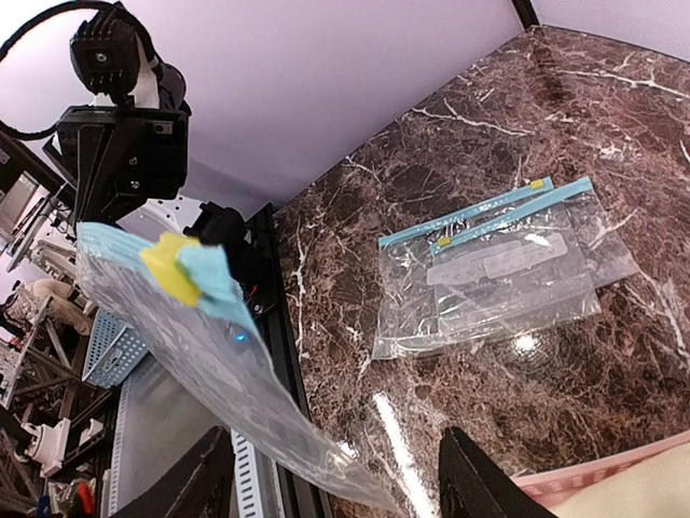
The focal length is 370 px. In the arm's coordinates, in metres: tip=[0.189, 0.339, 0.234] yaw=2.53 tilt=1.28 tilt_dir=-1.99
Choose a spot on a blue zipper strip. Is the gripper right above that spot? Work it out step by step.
Blue zipper strip: at (583, 183)
Where the gripper would land: (500, 495)
Gap right in the picture ≈ 0.177 m
Gap up in the picture ≈ 0.256 m
Picture right, in the arm's axes = (cos(yaw), sin(yaw)) = (cos(2.53), sin(2.53)) = (-0.819, 0.574)
Picture up, in the arm's axes = (-sin(yaw), cos(yaw)) = (-0.574, -0.819)
Move = gap right * picture right + gap up * picture up = 0.177 * (-0.819, 0.574) + 0.256 * (-0.574, -0.819) = (-0.292, -0.108) m
New position = tip + move = (0.189, 0.339) + (-0.292, -0.108) = (-0.103, 0.231) m
Distance to move = sqrt((-0.292)^2 + (-0.108)^2) = 0.311 m
Lined up (within 0.02 m)? 0.311 >= 0.02, so no
